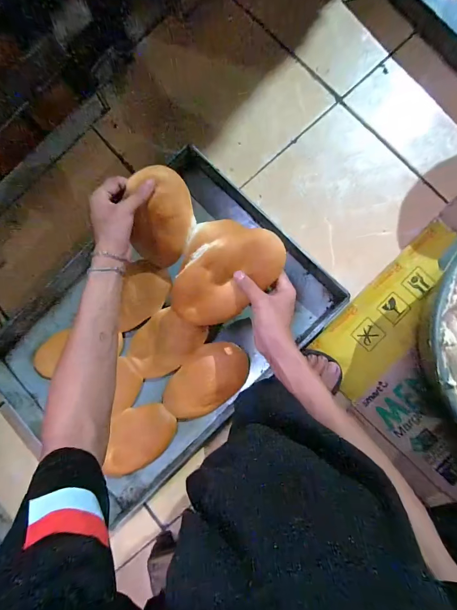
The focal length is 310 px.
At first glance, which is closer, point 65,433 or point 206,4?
point 65,433

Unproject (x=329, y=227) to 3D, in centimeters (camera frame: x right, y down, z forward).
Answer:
(20.0, -15.3, 61.8)

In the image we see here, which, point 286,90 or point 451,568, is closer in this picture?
point 451,568

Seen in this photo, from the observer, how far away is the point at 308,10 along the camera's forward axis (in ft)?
2.17

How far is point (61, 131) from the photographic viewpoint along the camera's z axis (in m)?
0.62

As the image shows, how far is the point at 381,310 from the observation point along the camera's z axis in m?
0.58

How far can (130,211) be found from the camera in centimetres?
42.4

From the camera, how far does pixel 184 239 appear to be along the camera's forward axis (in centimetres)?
48.8

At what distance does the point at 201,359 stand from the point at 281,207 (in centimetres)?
34.0

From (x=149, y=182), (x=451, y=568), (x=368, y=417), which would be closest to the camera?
(x=451, y=568)

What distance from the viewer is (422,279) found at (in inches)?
22.51

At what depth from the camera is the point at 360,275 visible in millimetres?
616

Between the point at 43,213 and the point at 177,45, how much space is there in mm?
461

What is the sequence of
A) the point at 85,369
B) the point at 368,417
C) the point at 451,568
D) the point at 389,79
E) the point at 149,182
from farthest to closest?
the point at 389,79 > the point at 368,417 > the point at 149,182 > the point at 85,369 > the point at 451,568

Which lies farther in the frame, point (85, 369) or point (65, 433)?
point (85, 369)

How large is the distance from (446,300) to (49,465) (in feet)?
1.63

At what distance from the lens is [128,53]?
63.9 centimetres

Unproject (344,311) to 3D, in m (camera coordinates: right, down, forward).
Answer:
(0.213, 0.013, 0.578)

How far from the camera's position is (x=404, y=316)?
57.9cm

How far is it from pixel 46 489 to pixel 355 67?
0.85m

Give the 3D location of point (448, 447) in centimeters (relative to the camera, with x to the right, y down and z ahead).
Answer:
(38.1, 24.8, 54.8)

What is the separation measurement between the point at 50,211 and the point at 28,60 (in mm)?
261

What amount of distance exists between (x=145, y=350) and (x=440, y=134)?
2.324 feet
